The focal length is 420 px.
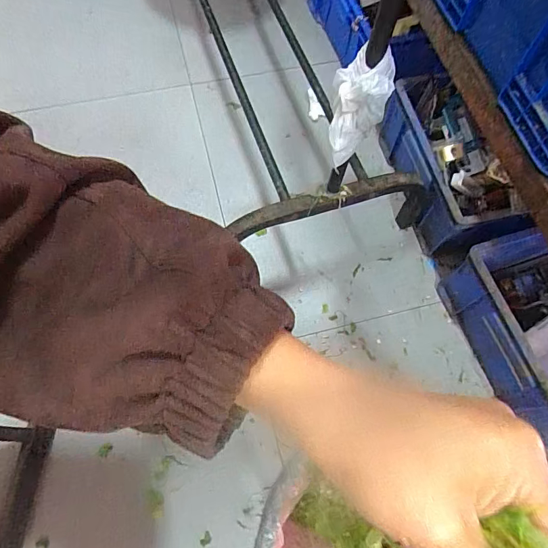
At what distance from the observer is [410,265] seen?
30.16 inches

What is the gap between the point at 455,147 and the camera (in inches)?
25.55

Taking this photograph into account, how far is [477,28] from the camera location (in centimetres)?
53.8

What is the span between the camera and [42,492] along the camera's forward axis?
0.590 m

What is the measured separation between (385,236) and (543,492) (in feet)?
2.202

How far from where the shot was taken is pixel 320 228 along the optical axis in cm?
78.1

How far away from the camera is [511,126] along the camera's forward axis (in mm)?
509

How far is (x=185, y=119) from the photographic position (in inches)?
36.57

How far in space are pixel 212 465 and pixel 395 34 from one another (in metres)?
0.826

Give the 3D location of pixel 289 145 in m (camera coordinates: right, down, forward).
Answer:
(0.032, -0.260, 0.842)

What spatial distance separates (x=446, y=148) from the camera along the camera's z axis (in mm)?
655

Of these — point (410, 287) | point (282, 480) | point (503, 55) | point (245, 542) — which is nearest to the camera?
point (282, 480)

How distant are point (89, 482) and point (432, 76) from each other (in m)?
0.851

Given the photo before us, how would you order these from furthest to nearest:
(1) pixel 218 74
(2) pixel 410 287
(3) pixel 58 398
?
1. (1) pixel 218 74
2. (2) pixel 410 287
3. (3) pixel 58 398

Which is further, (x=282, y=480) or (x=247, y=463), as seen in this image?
(x=247, y=463)

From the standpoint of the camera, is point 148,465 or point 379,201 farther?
point 379,201

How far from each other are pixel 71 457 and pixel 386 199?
682 mm

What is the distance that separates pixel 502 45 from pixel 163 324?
55.2 cm

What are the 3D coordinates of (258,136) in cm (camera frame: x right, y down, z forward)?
(-2.3, -21.1, 64.1)

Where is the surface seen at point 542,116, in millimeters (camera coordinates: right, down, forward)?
(300, -176, 466)

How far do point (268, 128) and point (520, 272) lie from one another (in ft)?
1.815

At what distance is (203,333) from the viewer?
16.3cm

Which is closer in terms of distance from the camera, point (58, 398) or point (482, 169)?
point (58, 398)
